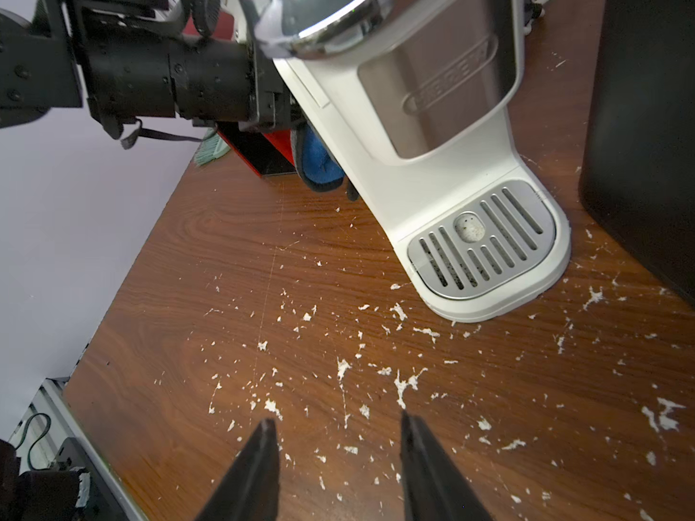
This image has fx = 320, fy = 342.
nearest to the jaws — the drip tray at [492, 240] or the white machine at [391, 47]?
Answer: The answer is the white machine.
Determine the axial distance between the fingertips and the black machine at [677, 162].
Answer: Approximately 0.088 m.
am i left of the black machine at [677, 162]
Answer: yes
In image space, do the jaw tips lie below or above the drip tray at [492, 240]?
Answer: The jaw tips appear below the drip tray at [492, 240] in the camera image.
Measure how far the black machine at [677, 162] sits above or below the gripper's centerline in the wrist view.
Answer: 0.058 m up.
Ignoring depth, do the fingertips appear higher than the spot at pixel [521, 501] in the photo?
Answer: Yes.
